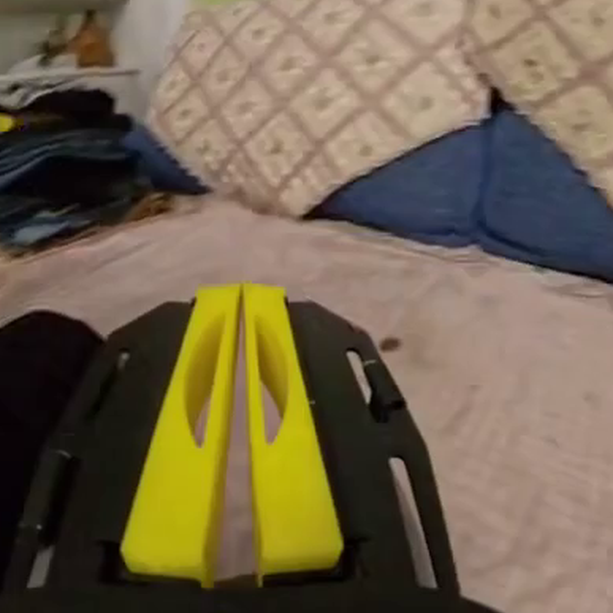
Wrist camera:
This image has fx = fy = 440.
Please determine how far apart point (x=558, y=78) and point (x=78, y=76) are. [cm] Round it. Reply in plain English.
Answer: Roughly 203 cm in a straight line.
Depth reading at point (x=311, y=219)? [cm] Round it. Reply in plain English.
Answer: Around 123 cm.
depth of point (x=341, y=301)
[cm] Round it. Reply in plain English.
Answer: Point (x=341, y=301) sits about 77 cm away.
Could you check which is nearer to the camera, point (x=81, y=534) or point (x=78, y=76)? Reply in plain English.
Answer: point (x=81, y=534)
